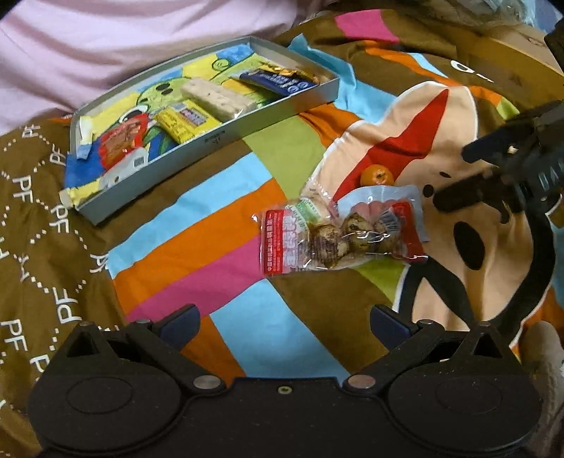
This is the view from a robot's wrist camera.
[request] Depth comparison between the spot at (140, 162) and the spot at (190, 351): which is farther? Answer in JSON.
[reply] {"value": "spot at (140, 162)"}
[request] What is the depth value of the spot at (355, 60) in centimetres? Answer in JSON.
[reply] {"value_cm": 32.2}
[request] How far away does the spot at (178, 104) sit from the point where this was shot in centimetres? Answer in JSON.
[reply] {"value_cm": 28.0}
[request] Range to the spot at (221, 168) in centimetres? Answer in JSON.
[reply] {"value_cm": 26.3}
